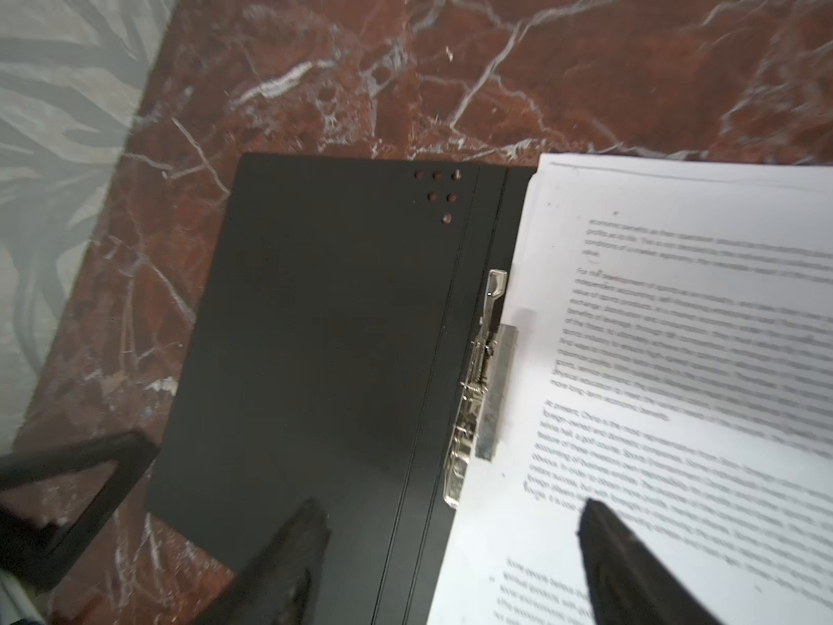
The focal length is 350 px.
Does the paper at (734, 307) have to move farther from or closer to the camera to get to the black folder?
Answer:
farther
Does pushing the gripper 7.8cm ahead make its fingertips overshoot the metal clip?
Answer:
no
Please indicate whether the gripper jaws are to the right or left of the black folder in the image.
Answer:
right
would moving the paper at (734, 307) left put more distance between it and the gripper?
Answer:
no
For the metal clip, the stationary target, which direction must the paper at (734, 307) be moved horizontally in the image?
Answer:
left
